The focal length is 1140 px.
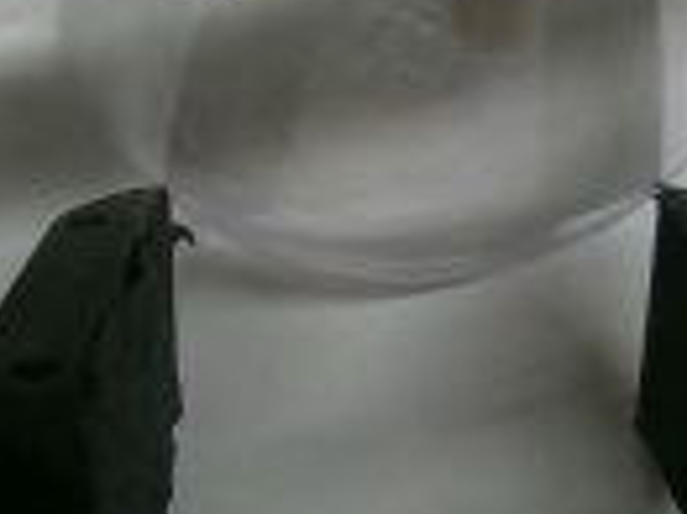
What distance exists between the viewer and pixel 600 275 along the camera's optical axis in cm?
11.7

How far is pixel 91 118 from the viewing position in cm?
12.0

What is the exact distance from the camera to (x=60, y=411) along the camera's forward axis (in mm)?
66

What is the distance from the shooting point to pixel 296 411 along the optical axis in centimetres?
10.9

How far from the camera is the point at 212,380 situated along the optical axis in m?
0.111

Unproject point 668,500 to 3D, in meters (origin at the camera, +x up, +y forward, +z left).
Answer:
(-0.022, 0.106, -0.030)

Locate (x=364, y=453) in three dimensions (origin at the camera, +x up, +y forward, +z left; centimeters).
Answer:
(-1.8, 10.8, -0.2)

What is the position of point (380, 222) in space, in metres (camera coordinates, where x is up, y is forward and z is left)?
(0.004, 0.117, -0.004)

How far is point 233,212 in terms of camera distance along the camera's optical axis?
4.27 inches

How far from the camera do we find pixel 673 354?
89 mm

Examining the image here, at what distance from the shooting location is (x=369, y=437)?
0.356 ft

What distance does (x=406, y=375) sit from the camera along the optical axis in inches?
4.39
